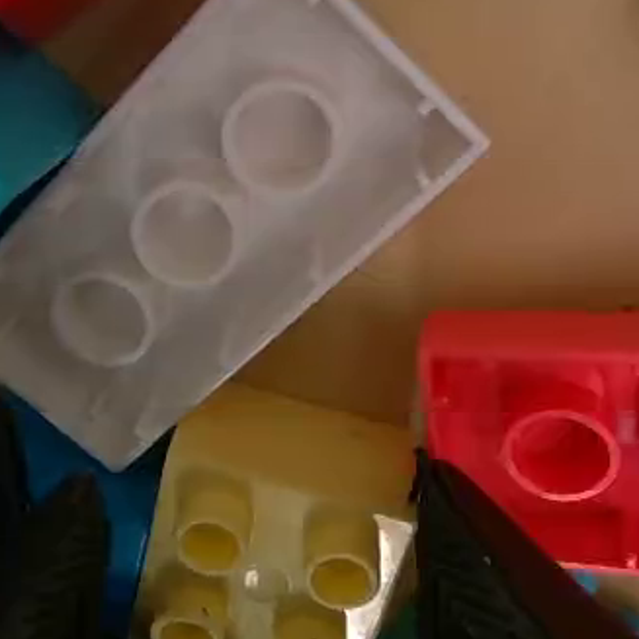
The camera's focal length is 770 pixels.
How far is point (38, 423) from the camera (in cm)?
10.3
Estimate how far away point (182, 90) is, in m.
0.08
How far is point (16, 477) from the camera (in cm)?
9.6
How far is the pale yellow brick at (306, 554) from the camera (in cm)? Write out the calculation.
Actual size ≈ 3.1 cm
Opposite edges: (156, 515), (398, 579)
Apparent size = √((398 - 156)² + (579 - 515)²) = 250 px
Distance from the camera = focal length · actual size / apparent size = 770 · 3.1 / 250 = 9.5 cm
